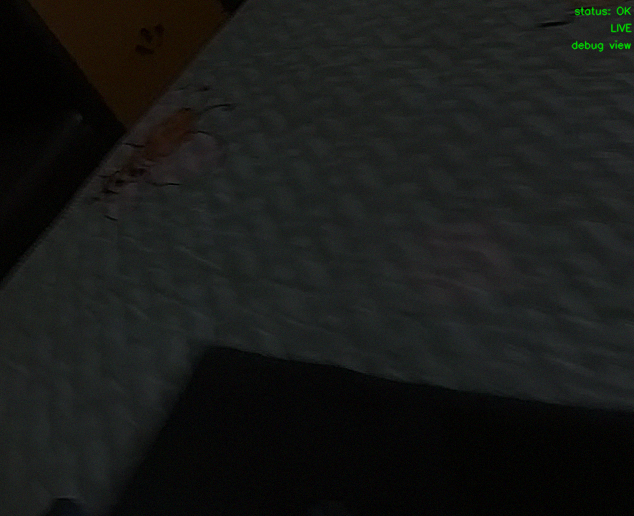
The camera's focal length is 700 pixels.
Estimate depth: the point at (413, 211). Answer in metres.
0.356 m

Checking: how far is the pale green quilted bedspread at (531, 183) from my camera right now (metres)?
0.337 m

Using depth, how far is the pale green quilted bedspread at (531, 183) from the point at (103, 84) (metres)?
1.026 m

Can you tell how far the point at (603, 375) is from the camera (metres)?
0.255 m

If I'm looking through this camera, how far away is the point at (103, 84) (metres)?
1.204 m

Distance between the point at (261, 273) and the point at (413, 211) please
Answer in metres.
0.084 m

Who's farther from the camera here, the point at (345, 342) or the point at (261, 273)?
the point at (261, 273)

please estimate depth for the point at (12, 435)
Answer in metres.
0.347 m

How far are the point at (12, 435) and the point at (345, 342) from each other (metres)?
0.186 m

